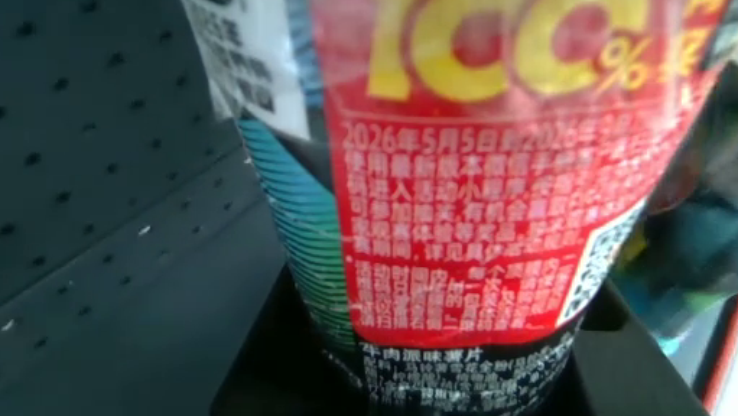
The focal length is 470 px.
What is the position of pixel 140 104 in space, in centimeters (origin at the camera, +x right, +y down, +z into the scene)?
(-10.9, -4.9, 23.0)

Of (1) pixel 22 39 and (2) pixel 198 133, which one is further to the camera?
(2) pixel 198 133

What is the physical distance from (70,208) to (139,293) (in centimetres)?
8.2

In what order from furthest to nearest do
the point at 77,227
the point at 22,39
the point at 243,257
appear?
the point at 243,257 > the point at 77,227 > the point at 22,39

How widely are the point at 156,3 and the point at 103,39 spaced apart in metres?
0.028

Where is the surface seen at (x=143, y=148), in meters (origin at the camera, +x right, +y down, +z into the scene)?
(-0.113, -0.030, 0.243)

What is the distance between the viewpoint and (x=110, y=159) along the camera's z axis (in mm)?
233

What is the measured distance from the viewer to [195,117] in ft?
0.851

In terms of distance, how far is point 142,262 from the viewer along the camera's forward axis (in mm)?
280

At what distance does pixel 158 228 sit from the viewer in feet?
0.910

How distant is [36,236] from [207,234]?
10.0cm

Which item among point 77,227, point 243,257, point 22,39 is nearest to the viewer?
point 22,39

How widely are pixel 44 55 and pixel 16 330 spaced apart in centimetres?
13.9

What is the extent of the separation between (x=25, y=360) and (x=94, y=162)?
0.378ft

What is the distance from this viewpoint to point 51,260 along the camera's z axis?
0.235 m

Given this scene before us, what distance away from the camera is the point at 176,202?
0.911 ft

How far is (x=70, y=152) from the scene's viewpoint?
216 millimetres

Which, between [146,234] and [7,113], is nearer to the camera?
[7,113]

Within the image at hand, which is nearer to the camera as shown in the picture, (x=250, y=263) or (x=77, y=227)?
(x=77, y=227)

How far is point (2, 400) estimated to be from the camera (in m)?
0.254

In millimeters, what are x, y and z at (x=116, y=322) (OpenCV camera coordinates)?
(-151, 69, 288)

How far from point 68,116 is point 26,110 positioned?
0.051ft

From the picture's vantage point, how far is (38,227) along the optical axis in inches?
8.75
